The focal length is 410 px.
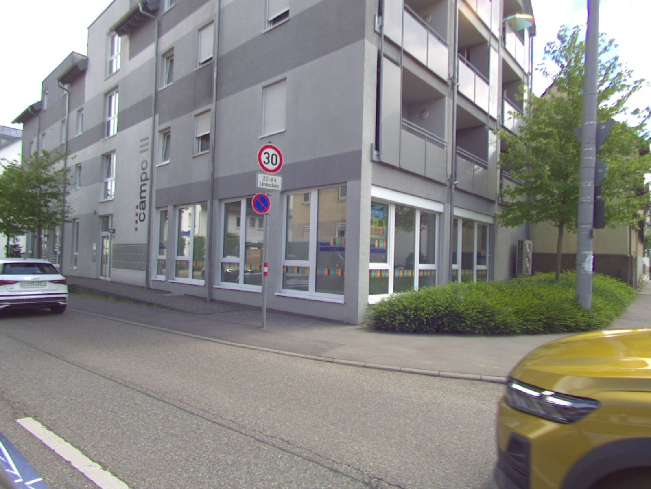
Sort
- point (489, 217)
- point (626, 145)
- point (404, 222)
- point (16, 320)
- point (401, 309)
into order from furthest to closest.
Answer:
point (404, 222) > point (489, 217) > point (626, 145) > point (16, 320) > point (401, 309)

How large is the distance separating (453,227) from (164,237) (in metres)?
10.7

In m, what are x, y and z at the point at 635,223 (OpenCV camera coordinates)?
(9.39, -0.60, 12.34)

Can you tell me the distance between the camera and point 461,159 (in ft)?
40.4

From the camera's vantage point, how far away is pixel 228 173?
39.8 feet

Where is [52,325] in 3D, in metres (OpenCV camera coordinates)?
(-6.01, 1.73, 8.88)

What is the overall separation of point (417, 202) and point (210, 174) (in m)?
6.50

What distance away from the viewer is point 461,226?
1298 cm

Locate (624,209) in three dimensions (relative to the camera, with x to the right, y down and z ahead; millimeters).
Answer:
(7664, -865, 10452)

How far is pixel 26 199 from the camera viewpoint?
17.5 m

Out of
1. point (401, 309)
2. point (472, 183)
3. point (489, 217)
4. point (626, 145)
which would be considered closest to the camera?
point (401, 309)

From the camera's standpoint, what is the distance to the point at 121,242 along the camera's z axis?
17292mm

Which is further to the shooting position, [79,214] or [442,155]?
[79,214]

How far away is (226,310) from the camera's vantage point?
36.1 feet

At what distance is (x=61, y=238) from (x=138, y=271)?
1008 cm

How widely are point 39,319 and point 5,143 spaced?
38.0 meters

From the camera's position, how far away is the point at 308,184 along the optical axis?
9.76 m

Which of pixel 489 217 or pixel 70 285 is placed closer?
pixel 70 285

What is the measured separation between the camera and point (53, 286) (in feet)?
31.0

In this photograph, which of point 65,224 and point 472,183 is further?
point 65,224

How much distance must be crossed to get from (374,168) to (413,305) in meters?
3.07

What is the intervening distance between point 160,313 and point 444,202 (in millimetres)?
8363

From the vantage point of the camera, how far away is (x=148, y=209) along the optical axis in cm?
1540
